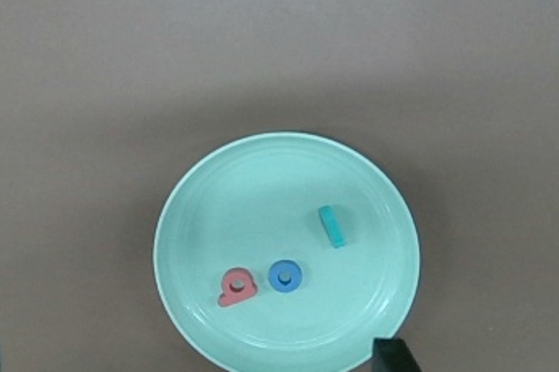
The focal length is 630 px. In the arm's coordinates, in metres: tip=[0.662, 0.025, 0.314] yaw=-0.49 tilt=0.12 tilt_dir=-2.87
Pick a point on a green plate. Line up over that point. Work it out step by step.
Green plate: pixel (190, 207)
Where the gripper would land: (252, 122)
Offset right in the picture ≈ -0.047 m
Offset up in the picture ≈ -0.063 m
Picture right, in the arm's axes = (cos(yaw), sin(yaw)) = (cos(-0.49), sin(-0.49)) = (0.882, -0.471)
Picture up, in the arm's axes = (-sin(yaw), cos(yaw)) = (0.471, 0.882)
Move = offset right × picture right + offset up × picture up = -0.047 × (0.882, -0.471) + (-0.063) × (0.471, 0.882) = (-0.071, -0.033) m
New position = tip + move = (0.662, 0.025) + (-0.071, -0.033) = (0.591, -0.008) m
Distance to move = √((-0.071)² + (-0.033)²) = 0.078 m
Lined up before the move (within 0.02 m)? 0.078 ≥ 0.02, so no
